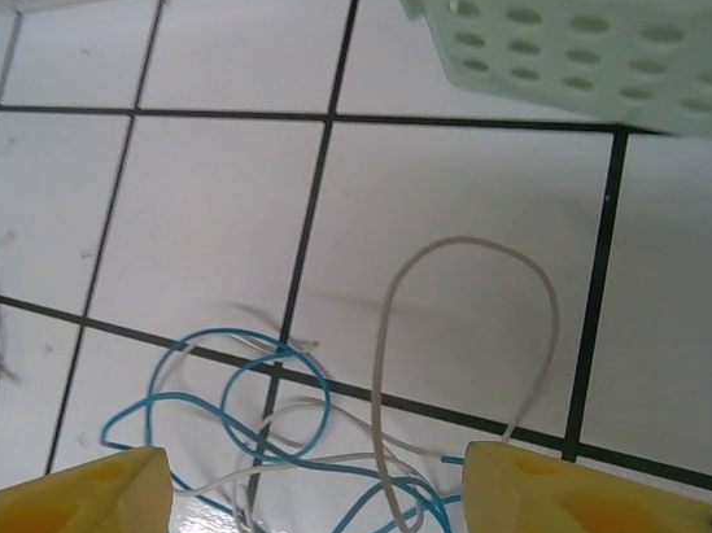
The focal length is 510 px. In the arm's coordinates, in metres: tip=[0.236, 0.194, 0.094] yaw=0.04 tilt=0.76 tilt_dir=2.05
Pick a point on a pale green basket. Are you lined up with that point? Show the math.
Pale green basket: pixel (617, 42)
Going straight down, the gripper lands at: (412, 433)
Gap right in the image ~ 0.065 m
Gap up in the image ~ 0.091 m
Image right, in the arm's axes = (cos(yaw), sin(yaw)) = (cos(0.04), sin(0.04)) = (0.999, 0.040)
Image up, in the arm's axes = (-sin(yaw), cos(yaw)) = (-0.040, 0.999)
Move = gap right * image right + gap up * image up = 0.065 * (0.999, 0.040) + 0.091 * (-0.040, 0.999) = (0.061, 0.094) m
Goal = tip + move = (0.236, 0.194) + (0.061, 0.094) = (0.297, 0.288) m
Distance to move = sqrt(0.061**2 + 0.094**2) = 0.112 m
Lined up (within 0.02 m)? 0.112 >= 0.02, so no
